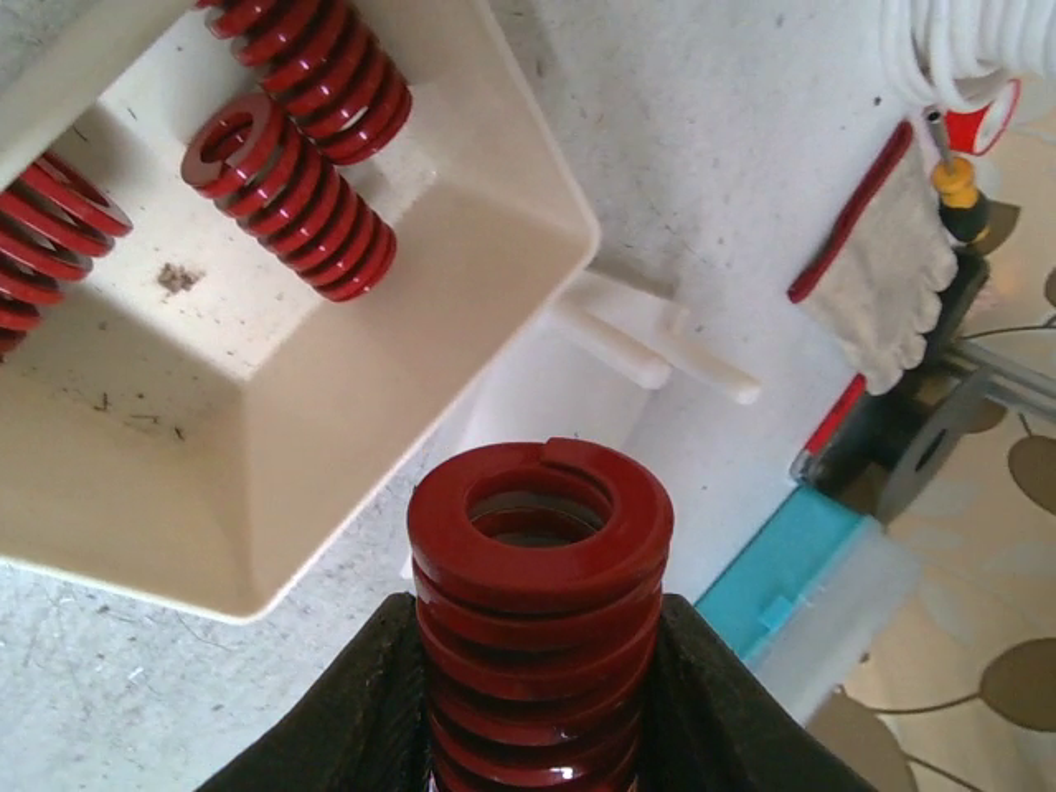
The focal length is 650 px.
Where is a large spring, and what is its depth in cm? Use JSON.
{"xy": [530, 697], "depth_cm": 7.2}
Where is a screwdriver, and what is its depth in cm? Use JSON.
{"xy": [962, 205], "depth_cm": 49.4}
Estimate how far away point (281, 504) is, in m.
0.184
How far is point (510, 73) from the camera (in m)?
0.139
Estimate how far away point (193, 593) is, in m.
0.158
